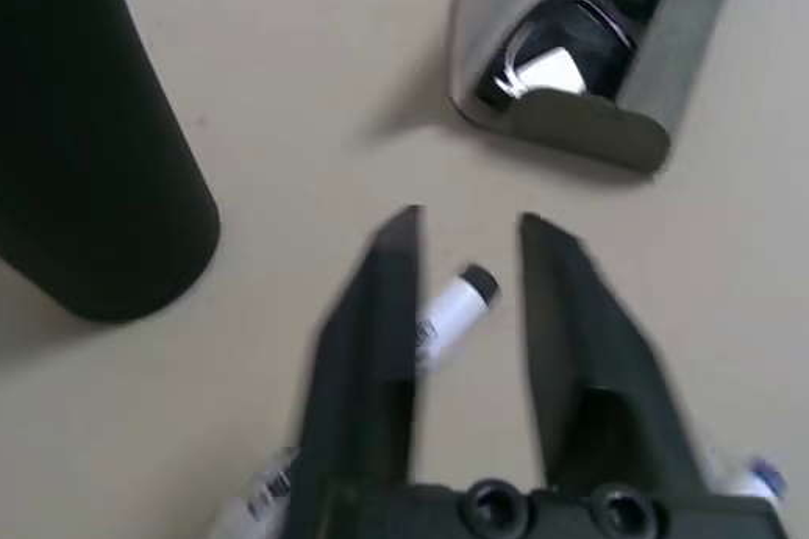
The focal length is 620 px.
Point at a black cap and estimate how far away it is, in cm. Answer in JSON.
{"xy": [475, 275], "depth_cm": 19.5}
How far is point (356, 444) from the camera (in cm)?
7.9
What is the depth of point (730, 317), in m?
0.19
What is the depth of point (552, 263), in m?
0.11
